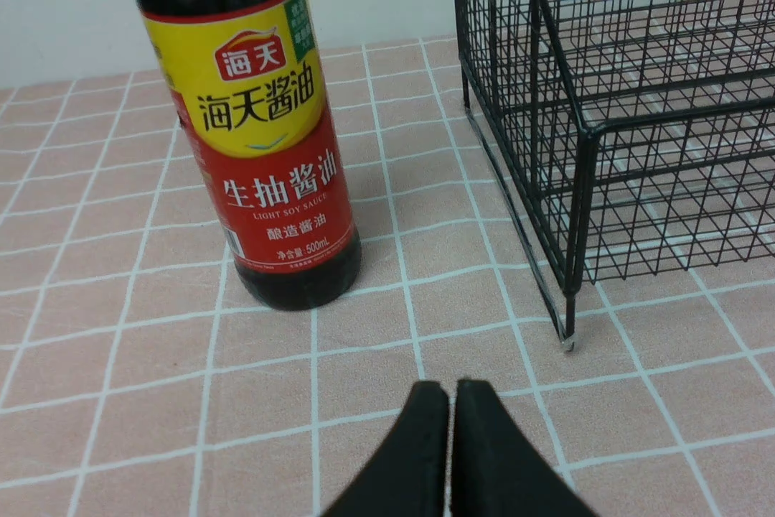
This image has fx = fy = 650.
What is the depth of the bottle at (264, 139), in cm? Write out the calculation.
Real size: about 6.6 cm
Endpoints: (197, 164), (331, 116)
Size in pixels = sqrt((331 - 197)^2 + (164 - 116)^2) = 142 px
Distance = focal length * real size / size in pixels = 650 * 6.6 / 142 = 30.2 cm
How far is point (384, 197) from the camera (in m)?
0.45
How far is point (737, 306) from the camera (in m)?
0.35
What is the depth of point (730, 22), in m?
0.60
